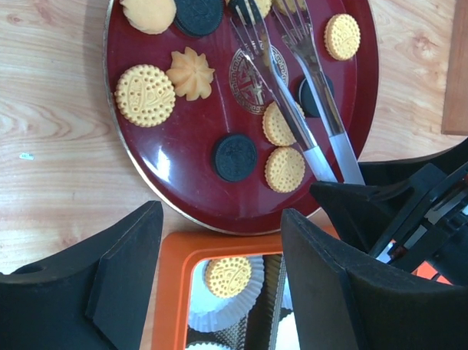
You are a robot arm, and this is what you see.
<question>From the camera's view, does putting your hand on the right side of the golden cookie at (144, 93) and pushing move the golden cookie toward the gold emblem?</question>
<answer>no</answer>
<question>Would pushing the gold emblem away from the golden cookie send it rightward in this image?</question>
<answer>yes</answer>
